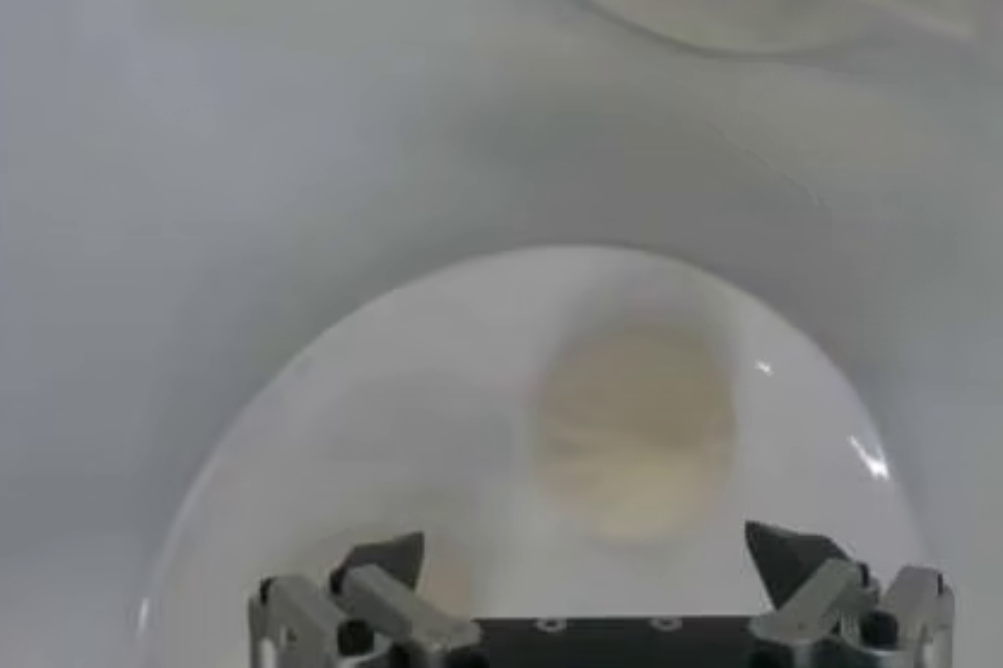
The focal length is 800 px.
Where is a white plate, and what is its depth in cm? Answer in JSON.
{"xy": [379, 447], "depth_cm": 28.8}
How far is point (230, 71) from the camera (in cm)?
28.5
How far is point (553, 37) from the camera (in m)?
0.32
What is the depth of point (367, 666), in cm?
14.4
